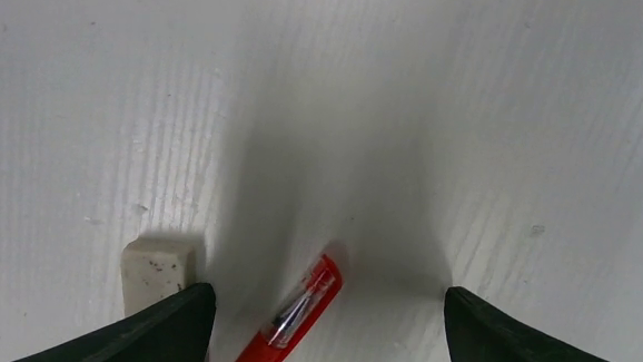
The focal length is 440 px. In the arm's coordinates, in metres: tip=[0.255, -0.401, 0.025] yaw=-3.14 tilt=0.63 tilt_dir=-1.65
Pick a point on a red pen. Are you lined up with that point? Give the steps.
Red pen: pixel (278, 331)
Going straight down, the gripper lands at: (326, 293)
Error right in the picture ≈ -0.017 m
Error up in the picture ≈ -0.012 m
Picture right, in the arm's axes = (cos(yaw), sin(yaw)) = (cos(-3.14), sin(-3.14)) = (-1.000, -0.002)
Picture up, in the arm's axes = (-sin(yaw), cos(yaw)) = (0.002, -1.000)
Move = error right × picture right + error up × picture up = -0.017 × (-1.000, -0.002) + (-0.012) × (0.002, -1.000) = (0.017, 0.012) m
Target = tip + move = (0.255, -0.401) + (0.017, 0.012) = (0.272, -0.389) m
Distance to move = √(0.017² + 0.012²) = 0.021 m
Lined up (within 0.02 m)? 0.021 ≥ 0.02, so no
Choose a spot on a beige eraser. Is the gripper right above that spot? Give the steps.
Beige eraser: pixel (158, 273)
Going straight down, the gripper lands at: (326, 293)
Error right in the picture ≈ -0.053 m
Error up in the picture ≈ 0.011 m
Picture right, in the arm's axes = (cos(yaw), sin(yaw)) = (cos(-3.14), sin(-3.14)) = (-1.000, -0.002)
Picture up, in the arm's axes = (-sin(yaw), cos(yaw)) = (0.002, -1.000)
Move = error right × picture right + error up × picture up = -0.053 × (-1.000, -0.002) + 0.011 × (0.002, -1.000) = (0.053, -0.011) m
Target = tip + move = (0.255, -0.401) + (0.053, -0.011) = (0.308, -0.412) m
Distance to move = √(0.053² + (-0.011)²) = 0.054 m
Lined up (within 0.02 m)? 0.054 ≥ 0.02, so no
